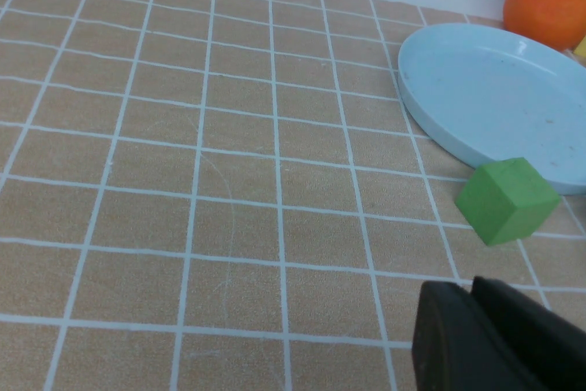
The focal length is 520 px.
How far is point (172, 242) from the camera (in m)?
0.258
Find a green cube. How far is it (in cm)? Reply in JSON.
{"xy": [507, 200], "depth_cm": 27.9}
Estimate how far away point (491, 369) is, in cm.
8.6
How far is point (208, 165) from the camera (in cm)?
29.9
